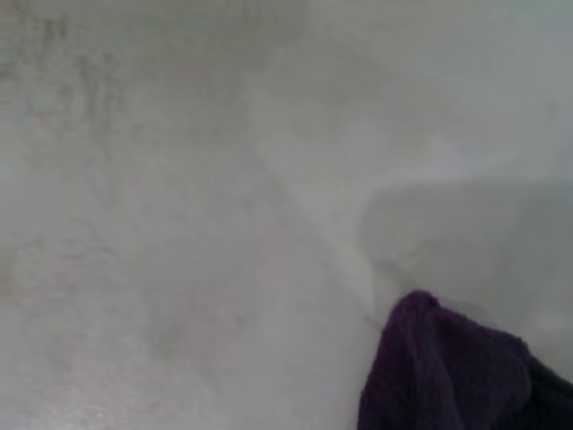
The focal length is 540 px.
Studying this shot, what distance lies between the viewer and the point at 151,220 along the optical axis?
19.3 cm

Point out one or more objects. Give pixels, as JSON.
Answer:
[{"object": "rag", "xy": [448, 375]}]

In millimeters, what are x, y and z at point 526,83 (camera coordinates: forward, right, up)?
(232, 99, 56)

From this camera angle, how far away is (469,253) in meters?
0.210

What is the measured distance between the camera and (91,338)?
0.602ft

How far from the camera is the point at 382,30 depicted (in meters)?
0.222

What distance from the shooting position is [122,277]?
0.188 meters

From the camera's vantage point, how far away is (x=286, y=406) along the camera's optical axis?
0.191m

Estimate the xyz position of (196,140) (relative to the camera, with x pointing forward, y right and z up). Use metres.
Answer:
(0.201, -0.036, 0.028)

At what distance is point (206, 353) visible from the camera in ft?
0.621

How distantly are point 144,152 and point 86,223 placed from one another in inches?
1.27

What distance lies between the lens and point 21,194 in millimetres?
189

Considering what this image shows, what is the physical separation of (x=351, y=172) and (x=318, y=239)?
1.15 inches

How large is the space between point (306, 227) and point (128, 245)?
0.210 ft

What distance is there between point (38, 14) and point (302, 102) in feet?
0.332
